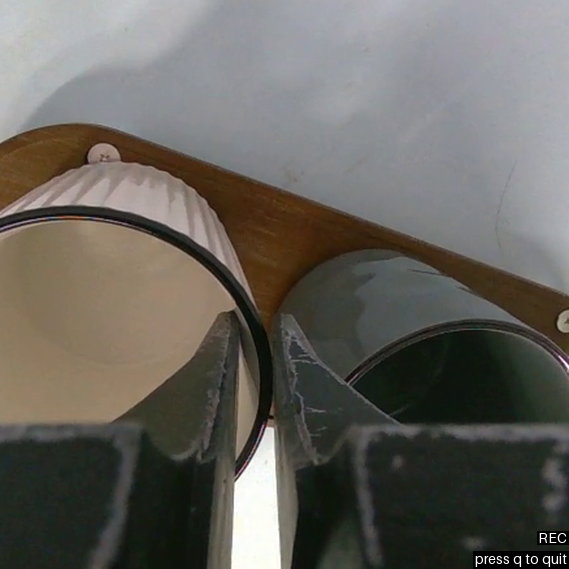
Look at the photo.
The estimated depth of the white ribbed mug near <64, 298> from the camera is eight inches.
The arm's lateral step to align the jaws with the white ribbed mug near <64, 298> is three inches to the left.
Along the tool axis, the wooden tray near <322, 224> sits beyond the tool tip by three inches.
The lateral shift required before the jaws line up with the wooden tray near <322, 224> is one inch to the right.
